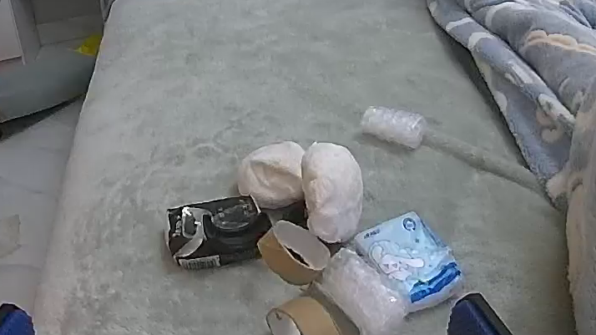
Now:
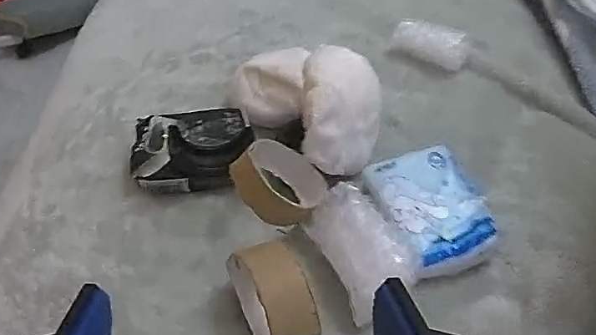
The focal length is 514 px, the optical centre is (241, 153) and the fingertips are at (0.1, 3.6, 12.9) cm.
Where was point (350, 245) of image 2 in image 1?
[356, 294]
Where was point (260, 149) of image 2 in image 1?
[279, 229]
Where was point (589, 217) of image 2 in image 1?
[532, 253]
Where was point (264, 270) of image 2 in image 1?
[303, 319]
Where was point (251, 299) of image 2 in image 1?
out of view
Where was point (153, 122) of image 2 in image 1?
[185, 212]
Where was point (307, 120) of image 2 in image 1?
[310, 204]
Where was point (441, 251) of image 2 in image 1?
[421, 291]
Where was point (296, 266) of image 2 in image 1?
[324, 313]
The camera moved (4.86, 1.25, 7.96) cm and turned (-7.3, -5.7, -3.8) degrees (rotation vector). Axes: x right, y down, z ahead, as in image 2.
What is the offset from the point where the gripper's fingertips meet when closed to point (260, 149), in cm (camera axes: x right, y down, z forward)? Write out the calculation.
Match in image 1: (279, 229)
Lens distortion: small
Corrected for the turn = (279, 229) rotated by (7.3, 5.7, 3.8) degrees = (327, 168)
Shift in x = 327 - 260 = 67 px
Pixels from centre = 327 - 241 = 86 px
Depth = (focal length * move right - pixels from centre * move ahead) / shift = (514 * 4.86 - 86 * 7.96) / 67 = (2498.04 - 684.56) / 67 = 1813.48 / 67 = 27.1 cm
Right of the camera = (x - centre x) * depth / focal length = (260 - 241) * 27.1 / 514 = 1.0 cm
Down from the camera = (y - centre y) * depth / focal length = (149 - 153) * 27.1 / 514 = -0.2 cm
Offset = (right, down, depth) - fingertips = (1.0, -0.2, 27.1) - (0.1, 3.6, 12.9) = (0.9, -3.8, 14.2) cm
Would the fingertips close on that exact spot? no
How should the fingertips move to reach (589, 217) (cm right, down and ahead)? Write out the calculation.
Match in image 1: (532, 253)
Lens distortion: too large to triangulate
Estimated depth: about 25.4 cm
Right of the camera: about 20.8 cm
Down from the camera: about 3.8 cm
Offset = (right, down, depth) - fingertips = (20.8, 3.8, 25.4) - (0.1, 3.6, 12.9) = (20.7, 0.2, 12.5) cm
Would the fingertips close on that exact spot? no
